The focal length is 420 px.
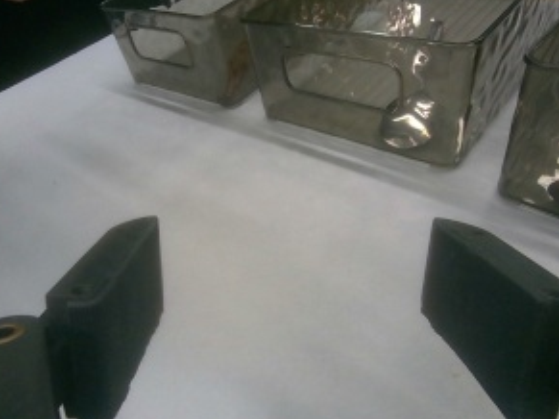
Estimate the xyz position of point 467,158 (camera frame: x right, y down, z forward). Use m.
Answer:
(0.112, -0.030, 0.256)

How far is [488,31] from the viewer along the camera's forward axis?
0.673ft

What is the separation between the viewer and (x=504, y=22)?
0.215 m

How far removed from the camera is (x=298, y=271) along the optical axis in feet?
0.713

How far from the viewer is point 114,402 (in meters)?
0.071

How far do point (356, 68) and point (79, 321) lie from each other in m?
0.222

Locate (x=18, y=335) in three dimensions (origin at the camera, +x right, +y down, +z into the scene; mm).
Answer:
(-40, 19, 61)

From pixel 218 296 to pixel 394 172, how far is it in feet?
0.428

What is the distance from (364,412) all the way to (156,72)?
0.336 m

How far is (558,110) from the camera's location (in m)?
0.182

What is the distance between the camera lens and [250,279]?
0.219m

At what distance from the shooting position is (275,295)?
0.686ft

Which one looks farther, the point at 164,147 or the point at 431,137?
the point at 164,147

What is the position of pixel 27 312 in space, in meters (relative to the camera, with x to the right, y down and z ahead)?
(-0.142, 0.058, 0.226)

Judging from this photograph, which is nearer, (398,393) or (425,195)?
(398,393)

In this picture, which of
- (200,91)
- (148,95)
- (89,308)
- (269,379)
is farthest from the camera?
(148,95)

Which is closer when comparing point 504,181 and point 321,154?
point 504,181

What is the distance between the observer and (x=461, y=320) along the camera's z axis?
3.50 inches

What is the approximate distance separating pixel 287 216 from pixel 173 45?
19.0cm

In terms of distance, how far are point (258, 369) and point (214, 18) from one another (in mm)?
239

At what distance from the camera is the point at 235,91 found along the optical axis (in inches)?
13.44

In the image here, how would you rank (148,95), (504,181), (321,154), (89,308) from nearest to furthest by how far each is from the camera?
(89,308) < (504,181) < (321,154) < (148,95)

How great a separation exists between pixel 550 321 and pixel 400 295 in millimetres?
132
